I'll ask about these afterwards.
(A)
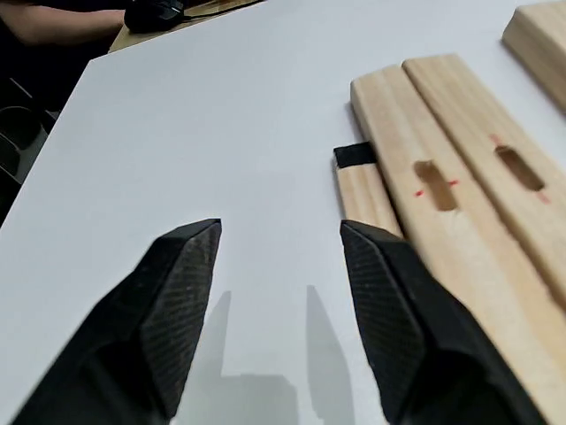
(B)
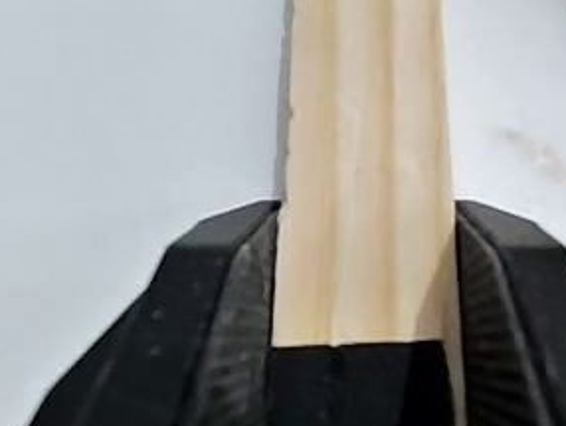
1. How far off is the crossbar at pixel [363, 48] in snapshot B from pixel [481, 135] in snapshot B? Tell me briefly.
roughly 30 mm
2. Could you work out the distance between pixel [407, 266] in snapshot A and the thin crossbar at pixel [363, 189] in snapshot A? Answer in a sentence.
I get 108 mm.
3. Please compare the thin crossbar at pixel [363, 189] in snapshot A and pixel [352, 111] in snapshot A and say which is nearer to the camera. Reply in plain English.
The thin crossbar at pixel [363, 189] in snapshot A, it seems.
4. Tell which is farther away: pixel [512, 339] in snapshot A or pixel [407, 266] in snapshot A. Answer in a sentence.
That would be pixel [512, 339] in snapshot A.
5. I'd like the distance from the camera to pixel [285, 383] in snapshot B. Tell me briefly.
86 mm, roughly.
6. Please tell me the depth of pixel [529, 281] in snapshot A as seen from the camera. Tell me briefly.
113 mm or so.
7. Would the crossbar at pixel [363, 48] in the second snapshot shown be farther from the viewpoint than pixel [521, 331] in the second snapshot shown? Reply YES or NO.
YES
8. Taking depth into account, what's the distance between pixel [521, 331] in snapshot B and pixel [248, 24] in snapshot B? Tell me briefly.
approx 96 mm
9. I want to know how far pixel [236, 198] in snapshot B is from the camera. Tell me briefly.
Looks like 119 mm.
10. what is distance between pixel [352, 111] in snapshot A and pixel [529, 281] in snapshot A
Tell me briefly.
Just about 163 mm.
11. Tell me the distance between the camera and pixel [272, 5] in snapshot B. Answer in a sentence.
Pixel [272, 5] in snapshot B sits about 135 mm away.
